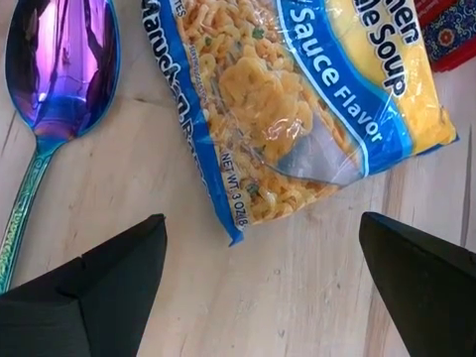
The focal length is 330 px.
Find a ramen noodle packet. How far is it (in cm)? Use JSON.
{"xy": [298, 75], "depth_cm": 11.8}
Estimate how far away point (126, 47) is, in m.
0.143
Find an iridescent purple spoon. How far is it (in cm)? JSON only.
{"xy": [62, 38], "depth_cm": 11.4}
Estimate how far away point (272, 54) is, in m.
0.119
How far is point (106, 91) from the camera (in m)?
0.126
